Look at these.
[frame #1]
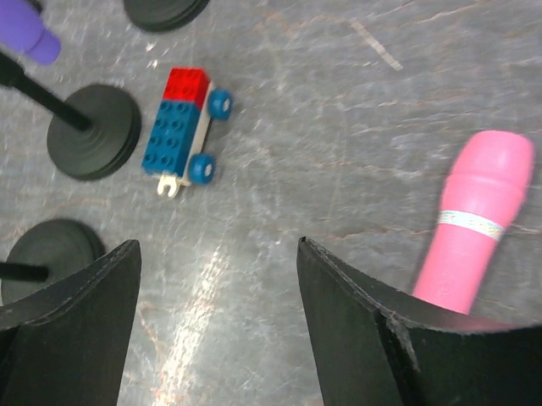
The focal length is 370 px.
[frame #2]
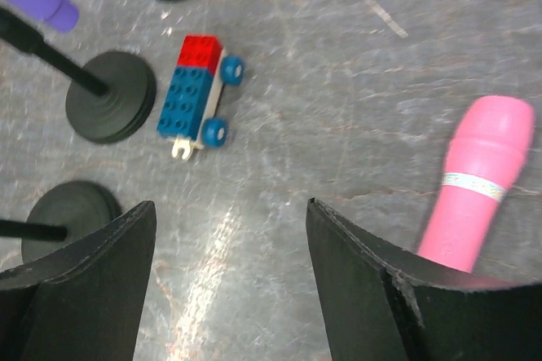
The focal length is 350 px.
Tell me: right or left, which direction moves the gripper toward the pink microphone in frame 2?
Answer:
Right.
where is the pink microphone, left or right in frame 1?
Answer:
Right.
